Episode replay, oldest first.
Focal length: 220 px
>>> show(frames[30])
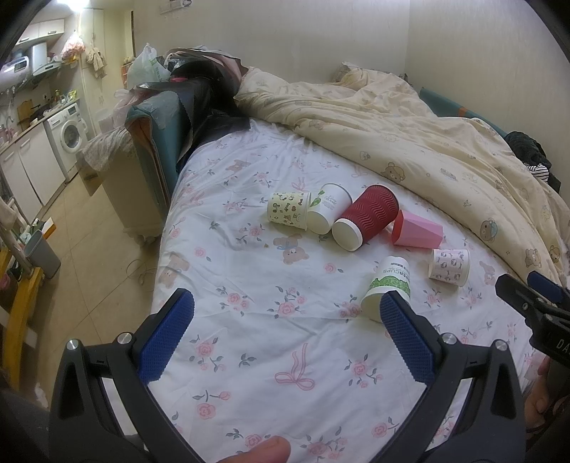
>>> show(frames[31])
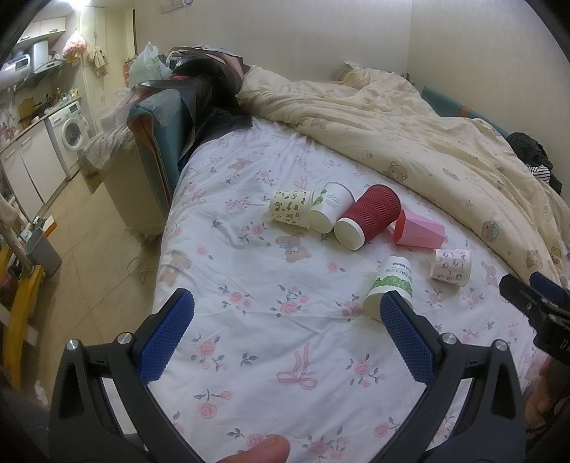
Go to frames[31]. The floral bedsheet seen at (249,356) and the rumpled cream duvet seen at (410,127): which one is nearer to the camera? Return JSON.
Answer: {"estimate": "floral bedsheet"}
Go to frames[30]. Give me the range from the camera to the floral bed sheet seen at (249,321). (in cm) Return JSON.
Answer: {"estimate_cm": 27.3}
